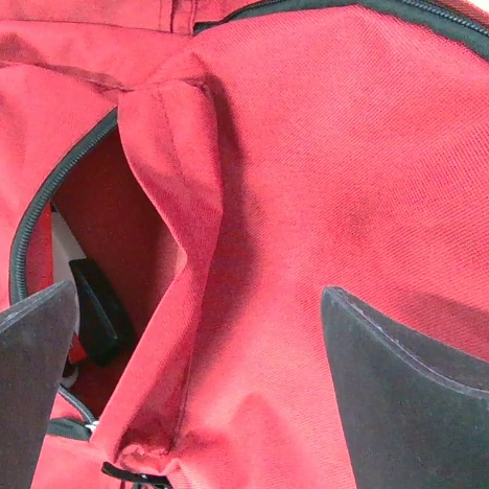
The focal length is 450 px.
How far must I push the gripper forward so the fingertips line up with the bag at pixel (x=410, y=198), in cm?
4.6 centimetres.
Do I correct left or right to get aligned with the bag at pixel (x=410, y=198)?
Right.
